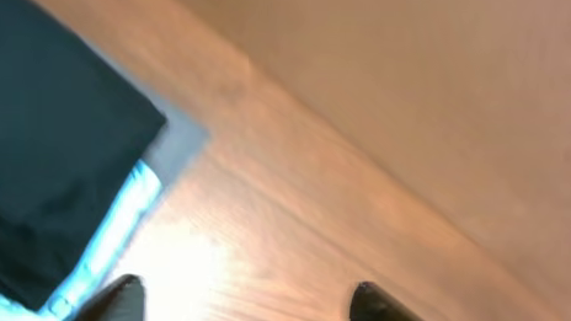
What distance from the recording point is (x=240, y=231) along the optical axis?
508 millimetres

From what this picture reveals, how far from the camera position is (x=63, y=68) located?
0.31 meters

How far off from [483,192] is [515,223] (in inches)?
3.52

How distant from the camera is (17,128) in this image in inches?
11.18

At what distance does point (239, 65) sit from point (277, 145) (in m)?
0.13

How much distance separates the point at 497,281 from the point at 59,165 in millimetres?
770

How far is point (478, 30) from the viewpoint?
15.85 inches

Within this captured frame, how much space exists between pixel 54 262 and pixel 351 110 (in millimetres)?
426

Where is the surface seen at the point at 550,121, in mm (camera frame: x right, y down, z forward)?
(289, -44, 462)

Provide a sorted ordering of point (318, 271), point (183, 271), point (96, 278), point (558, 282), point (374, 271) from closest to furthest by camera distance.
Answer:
1. point (96, 278)
2. point (183, 271)
3. point (318, 271)
4. point (374, 271)
5. point (558, 282)

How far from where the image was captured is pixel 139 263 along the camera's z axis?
43.0 centimetres

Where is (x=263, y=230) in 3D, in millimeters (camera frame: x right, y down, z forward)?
(-30, 92, 528)

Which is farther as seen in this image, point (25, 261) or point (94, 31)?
point (94, 31)

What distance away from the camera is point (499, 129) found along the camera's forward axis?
50.4cm

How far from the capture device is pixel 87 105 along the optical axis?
31.7 cm

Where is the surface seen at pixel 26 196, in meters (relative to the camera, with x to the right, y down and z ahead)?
(-0.194, 0.027, 0.283)

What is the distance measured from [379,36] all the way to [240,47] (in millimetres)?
205

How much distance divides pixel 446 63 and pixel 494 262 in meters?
0.49

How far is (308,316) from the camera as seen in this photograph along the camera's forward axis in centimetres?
53.3

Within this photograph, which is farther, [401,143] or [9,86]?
[401,143]

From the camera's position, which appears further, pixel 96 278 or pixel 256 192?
pixel 256 192

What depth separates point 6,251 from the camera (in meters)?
0.28

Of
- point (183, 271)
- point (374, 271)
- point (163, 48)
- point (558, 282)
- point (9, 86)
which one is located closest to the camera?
point (9, 86)
